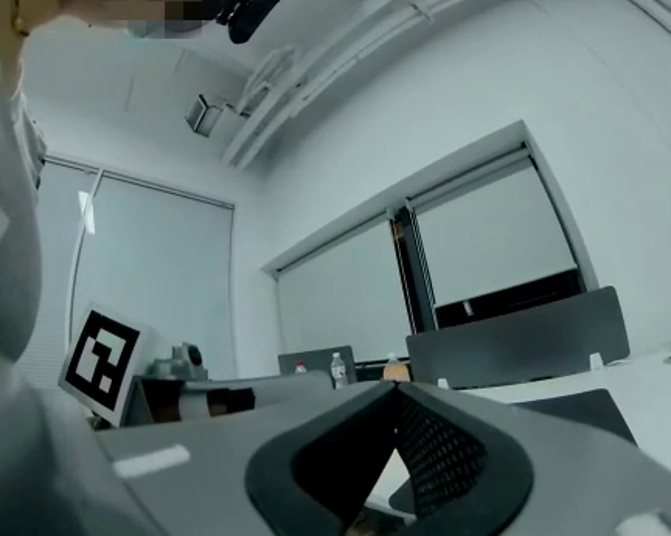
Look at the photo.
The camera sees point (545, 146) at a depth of 24 in.
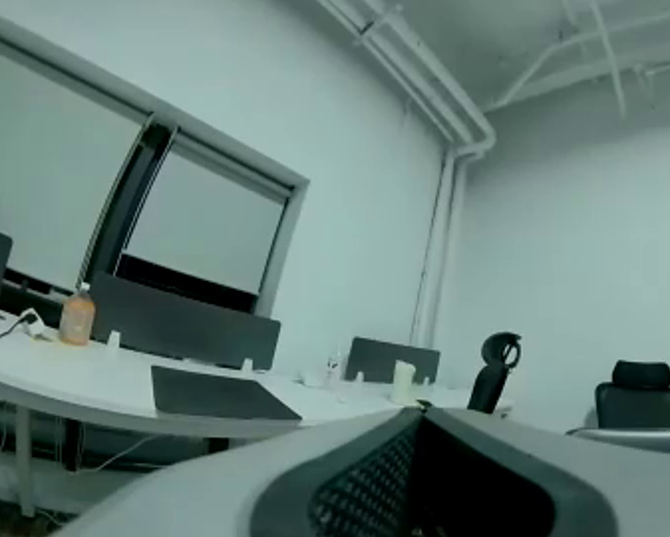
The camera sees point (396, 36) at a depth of 71 in.
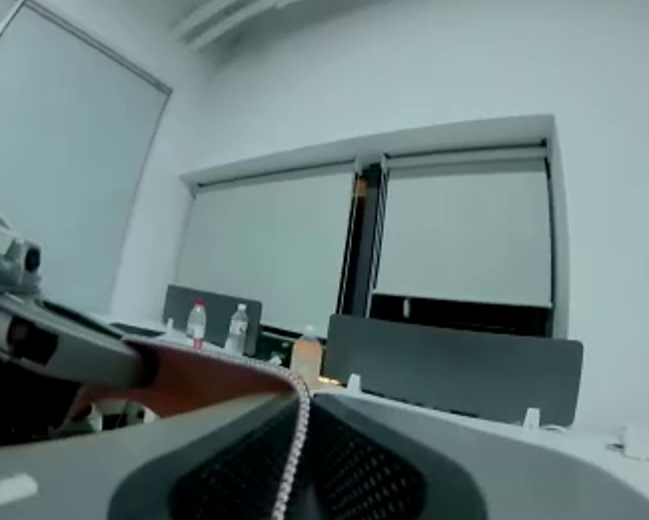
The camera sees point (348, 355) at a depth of 40 in.
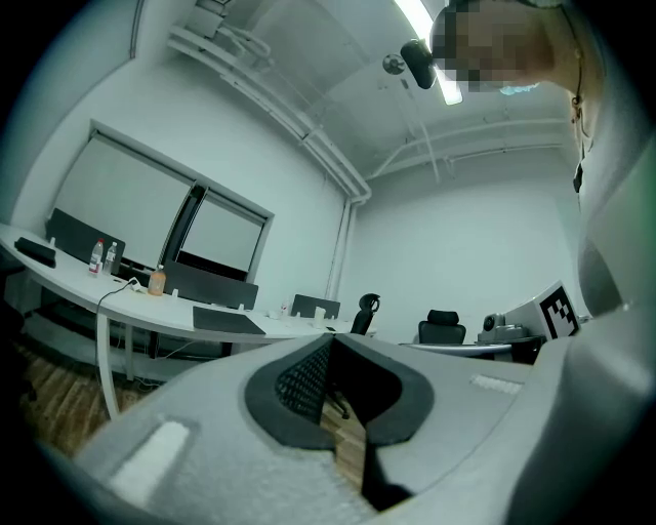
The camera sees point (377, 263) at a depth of 86 in.
